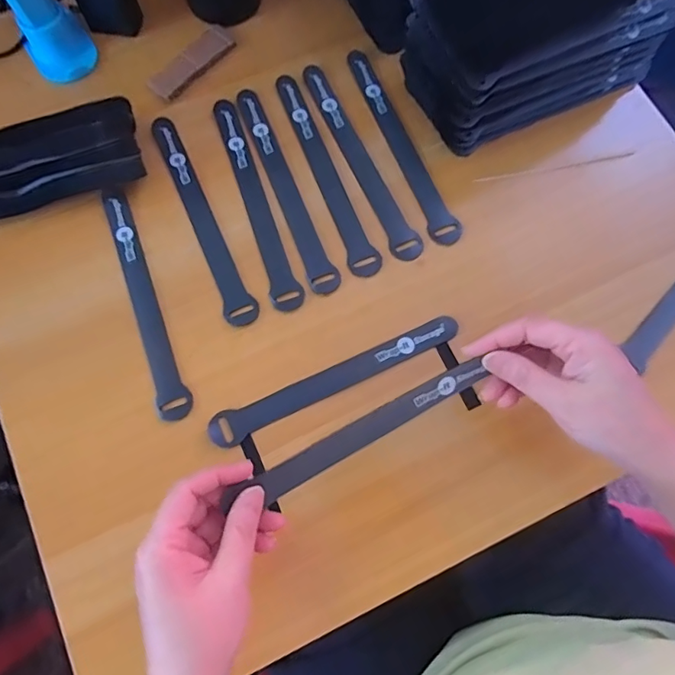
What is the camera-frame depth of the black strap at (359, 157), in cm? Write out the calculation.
Edge pixels: (303, 70), (413, 258)
True span across the view ≈ 18.1 cm
Apparent span = √((413 − 303)² + (258 − 70)²) = 218 px
Focal length ≈ 490 px
Depth = focal length × true span ÷ apparent span = 490 × 18.1 ÷ 218 = 40.7 cm
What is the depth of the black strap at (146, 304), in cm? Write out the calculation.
Edge pixels: (116, 187), (178, 420)
True span across the view ≈ 18.5 cm
Apparent span = √((178 − 116)² + (420 − 187)²) = 241 px
Depth = focal length × true span ÷ apparent span = 490 × 18.5 ÷ 241 = 37.6 cm
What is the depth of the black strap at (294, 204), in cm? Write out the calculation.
Edge pixels: (248, 90), (330, 292)
True span across the view ≈ 17.9 cm
Apparent span = √((330 − 248)² + (292 − 90)²) = 218 px
Depth = focal length × true span ÷ apparent span = 490 × 17.9 ÷ 218 = 40.2 cm
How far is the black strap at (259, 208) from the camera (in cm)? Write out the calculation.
Edge pixels: (215, 103), (293, 310)
True span across the view ≈ 18.0 cm
Apparent span = √((293 − 215)² + (310 − 103)²) = 221 px
Depth = focal length × true span ÷ apparent span = 490 × 18.0 ÷ 221 = 39.9 cm
